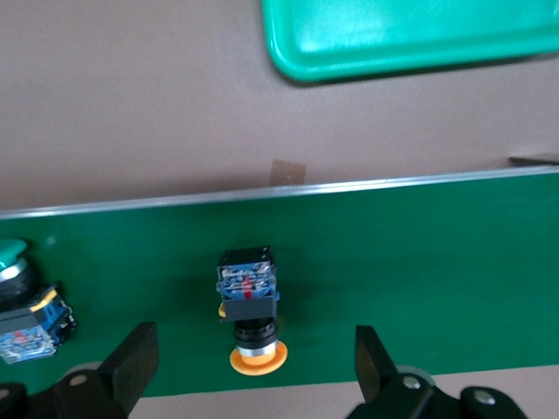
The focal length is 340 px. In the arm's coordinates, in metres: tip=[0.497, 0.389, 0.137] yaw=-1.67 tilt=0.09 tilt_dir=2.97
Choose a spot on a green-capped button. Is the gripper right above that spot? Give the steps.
Green-capped button: at (10, 248)
Going straight down, the gripper lands at: (262, 302)
Offset right in the picture ≈ -0.159 m
Offset up in the picture ≈ 0.027 m
Picture right, in the arm's axes = (cos(yaw), sin(yaw)) = (cos(-1.67), sin(-1.67)) = (-0.099, -0.995)
Picture up, in the arm's axes = (-sin(yaw), cos(yaw)) = (0.995, -0.099)
Move = offset right × picture right + offset up × picture up = -0.159 × (-0.099, -0.995) + 0.027 × (0.995, -0.099) = (0.043, 0.156) m
New position = tip + move = (0.497, 0.389) + (0.043, 0.156) = (0.540, 0.545) m
Distance to move = √(0.043² + 0.156²) = 0.162 m
Lined up (within 0.02 m)? 0.162 ≥ 0.02, so no
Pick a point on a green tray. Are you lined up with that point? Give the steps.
Green tray: at (319, 39)
Going straight down, the gripper lands at: (262, 302)
Offset right in the picture ≈ 0.041 m
Offset up in the picture ≈ 0.169 m
Picture right, in the arm's axes = (cos(yaw), sin(yaw)) = (cos(-1.67), sin(-1.67)) = (-0.099, -0.995)
Picture up, in the arm's axes = (-sin(yaw), cos(yaw)) = (0.995, -0.099)
Move = offset right × picture right + offset up × picture up = 0.041 × (-0.099, -0.995) + 0.169 × (0.995, -0.099) = (0.164, -0.058) m
New position = tip + move = (0.497, 0.389) + (0.164, -0.058) = (0.661, 0.331) m
Distance to move = √(0.164² + (-0.058)²) = 0.174 m
Lined up (within 0.02 m)? 0.174 ≥ 0.02, so no
